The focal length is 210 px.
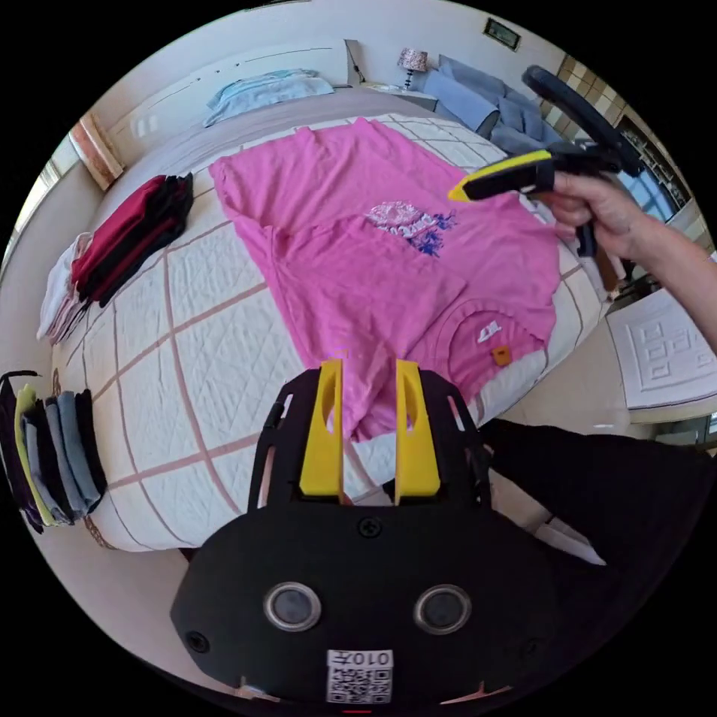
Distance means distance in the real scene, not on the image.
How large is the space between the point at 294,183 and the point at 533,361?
66.8cm

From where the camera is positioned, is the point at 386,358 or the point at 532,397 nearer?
the point at 386,358

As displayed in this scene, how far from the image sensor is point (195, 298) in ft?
1.085

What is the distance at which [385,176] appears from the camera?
411mm

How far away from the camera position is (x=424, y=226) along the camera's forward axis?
373 mm

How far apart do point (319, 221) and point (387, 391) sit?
0.351m

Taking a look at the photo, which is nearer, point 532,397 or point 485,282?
point 485,282

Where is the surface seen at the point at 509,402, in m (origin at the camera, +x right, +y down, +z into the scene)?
(0.283, 0.080, 0.331)

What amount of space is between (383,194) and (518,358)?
450 mm

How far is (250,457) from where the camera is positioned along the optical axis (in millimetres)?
276

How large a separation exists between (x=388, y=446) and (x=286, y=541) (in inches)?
10.60

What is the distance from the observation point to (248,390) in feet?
0.975

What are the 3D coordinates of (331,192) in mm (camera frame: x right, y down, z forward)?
(-62, -373, 389)

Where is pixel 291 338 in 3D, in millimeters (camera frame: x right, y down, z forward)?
(-104, -31, 318)

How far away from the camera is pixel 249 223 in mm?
357

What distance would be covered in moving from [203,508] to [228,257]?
47.9cm

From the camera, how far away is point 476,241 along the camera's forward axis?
0.370m

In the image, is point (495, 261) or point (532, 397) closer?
point (495, 261)

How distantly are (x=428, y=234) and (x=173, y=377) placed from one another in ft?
1.819

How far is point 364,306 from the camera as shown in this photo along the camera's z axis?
0.326 meters

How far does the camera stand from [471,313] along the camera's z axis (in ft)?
1.082
